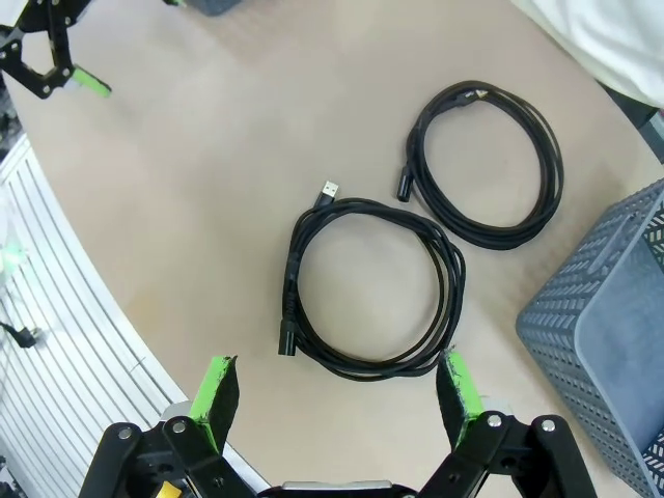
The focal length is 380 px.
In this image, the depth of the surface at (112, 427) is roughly 3.3 inches.
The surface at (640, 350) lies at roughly 12.4 inches from the camera.
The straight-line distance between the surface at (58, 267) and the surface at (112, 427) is 22.9 inches.
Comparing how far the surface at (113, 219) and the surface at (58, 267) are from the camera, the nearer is the surface at (113, 219).
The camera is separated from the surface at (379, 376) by 13.1 inches.
